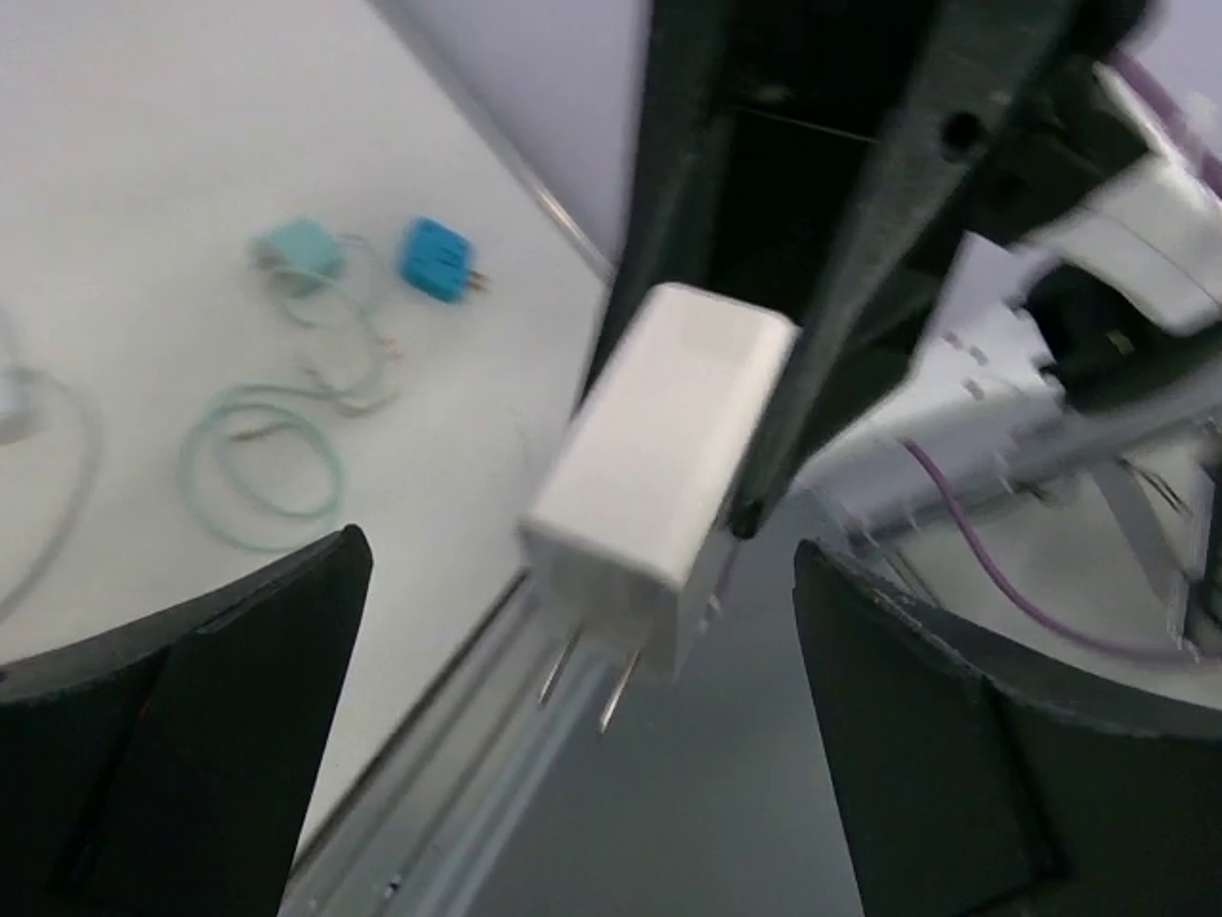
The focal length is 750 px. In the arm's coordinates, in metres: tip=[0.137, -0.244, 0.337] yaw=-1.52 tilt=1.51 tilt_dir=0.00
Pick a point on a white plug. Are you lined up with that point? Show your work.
White plug: at (625, 543)
Spot straight below the gripper: (578, 552)
Error right in the image ~ -0.014 m, after correcting for the viewing angle (in raw pixels, the point is right of the landing spot)
Error up in the image ~ -0.016 m
Image right, in the arm's axes = (cos(yaw), sin(yaw)) = (cos(-1.52), sin(-1.52)) = (0.051, -0.999)
Image up, in the arm's axes = (-sin(yaw), cos(yaw)) = (0.999, 0.051)
Move = error right * image right + error up * image up = -0.014 * (0.051, -0.999) + (-0.016) * (0.999, 0.051) = (-0.017, 0.013) m
Target = tip + move = (0.137, -0.244) + (-0.017, 0.013) = (0.120, -0.231) m
Length of the move = sqrt((-0.017)**2 + 0.013**2) = 0.021 m
Lined up (within 0.02 m)? 0.021 >= 0.02, so no
